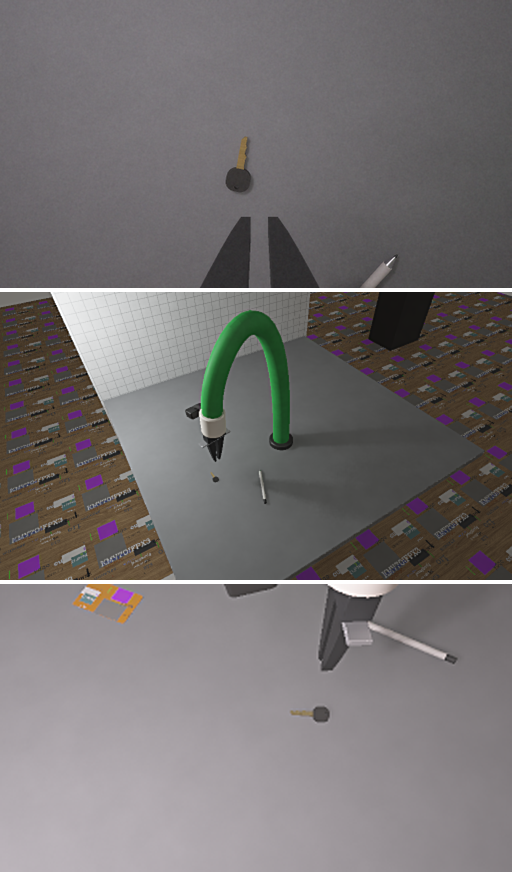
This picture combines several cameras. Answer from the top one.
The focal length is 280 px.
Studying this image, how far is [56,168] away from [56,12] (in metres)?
0.127

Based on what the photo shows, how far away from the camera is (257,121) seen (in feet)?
0.748

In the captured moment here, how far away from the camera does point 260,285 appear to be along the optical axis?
261 mm

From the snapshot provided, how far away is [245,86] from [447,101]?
0.161 metres

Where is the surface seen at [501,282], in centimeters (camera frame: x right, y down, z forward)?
(22.5, 12.7, 25.4)

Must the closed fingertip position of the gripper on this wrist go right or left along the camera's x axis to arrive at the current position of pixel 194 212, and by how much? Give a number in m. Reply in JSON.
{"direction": "left", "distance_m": 0.057}

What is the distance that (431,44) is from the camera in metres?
0.212

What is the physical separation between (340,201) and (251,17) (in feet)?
0.551

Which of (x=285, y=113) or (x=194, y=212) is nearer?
(x=285, y=113)

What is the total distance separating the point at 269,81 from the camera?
0.221 m

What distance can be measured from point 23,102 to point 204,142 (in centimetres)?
15.3

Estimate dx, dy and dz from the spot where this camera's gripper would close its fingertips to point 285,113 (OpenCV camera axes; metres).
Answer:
(0.022, -0.070, 0.072)

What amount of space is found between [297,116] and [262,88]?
1.41 inches

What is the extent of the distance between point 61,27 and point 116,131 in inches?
3.50

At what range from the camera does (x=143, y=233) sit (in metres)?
0.252

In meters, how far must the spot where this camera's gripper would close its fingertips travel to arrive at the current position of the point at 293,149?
0.092

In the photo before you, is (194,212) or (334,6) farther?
(194,212)

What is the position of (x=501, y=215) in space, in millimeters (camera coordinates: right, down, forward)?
(213, 62, 240)

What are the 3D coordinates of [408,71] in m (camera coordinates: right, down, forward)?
(0.119, -0.057, 0.217)

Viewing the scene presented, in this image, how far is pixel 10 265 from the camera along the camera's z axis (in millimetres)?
263

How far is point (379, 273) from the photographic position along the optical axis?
0.809 ft

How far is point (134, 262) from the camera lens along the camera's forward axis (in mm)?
259

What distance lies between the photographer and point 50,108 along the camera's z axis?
230mm
